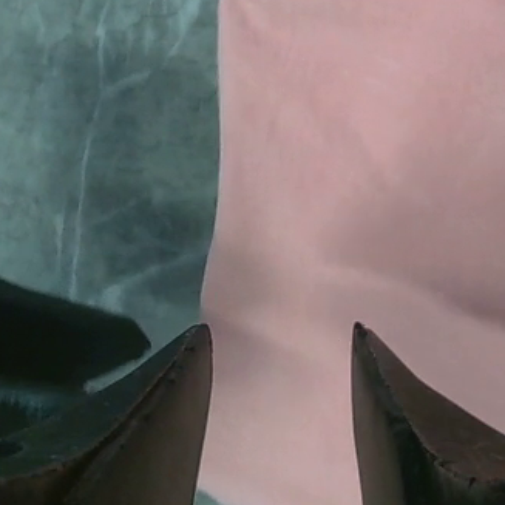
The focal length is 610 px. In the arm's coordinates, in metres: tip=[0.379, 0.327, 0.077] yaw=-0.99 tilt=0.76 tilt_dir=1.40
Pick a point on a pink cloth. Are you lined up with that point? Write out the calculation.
Pink cloth: pixel (502, 105)
Where the gripper would land, going straight down: (359, 285)
Offset right in the image: about 0.036 m
Offset up in the image: about 0.054 m
Image right, in the arm's axes = (cos(yaw), sin(yaw)) = (cos(-0.99), sin(-0.99)) = (0.549, -0.836)
Image up, in the arm's axes = (-sin(yaw), cos(yaw)) = (0.836, 0.549)
Move = offset right * image right + offset up * image up = 0.036 * (0.549, -0.836) + 0.054 * (0.836, 0.549) = (0.065, 0.000) m
Goal = tip + move = (0.379, 0.327) + (0.065, 0.000) = (0.444, 0.327) m
Distance to move = sqrt(0.065^2 + 0.000^2) = 0.065 m
Lined up (within 0.02 m)? 0.065 >= 0.02, so no
